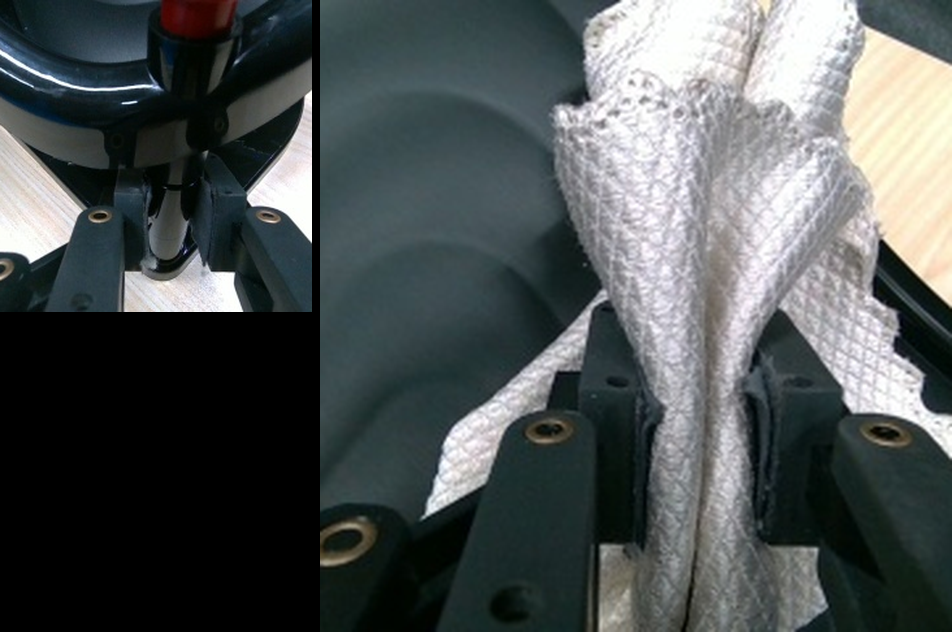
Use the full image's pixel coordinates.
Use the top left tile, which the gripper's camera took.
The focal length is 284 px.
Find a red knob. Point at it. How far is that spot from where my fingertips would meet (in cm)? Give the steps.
Where the fingertips would meet: at (166, 172), depth ≈ 11.2 cm
Red knob: at (197, 14), depth ≈ 4.1 cm
Ahead = object depth - fingertip depth = 4.1 - 11.2 = -7.1 cm
Right of the fingertips ≈ -0.1 cm
Down from the fingertips ≈ -2.7 cm
Straight-line distance = sqrt(ahead^2 + right^2 + down^2) = sqrt((-7.1)^2 + (-0.1)^2 + (-2.7)^2) = 7.6 cm
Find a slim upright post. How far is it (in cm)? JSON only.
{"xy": [171, 221], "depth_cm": 8.8}
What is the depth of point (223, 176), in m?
0.082
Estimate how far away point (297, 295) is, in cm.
4.7
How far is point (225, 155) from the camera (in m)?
0.155
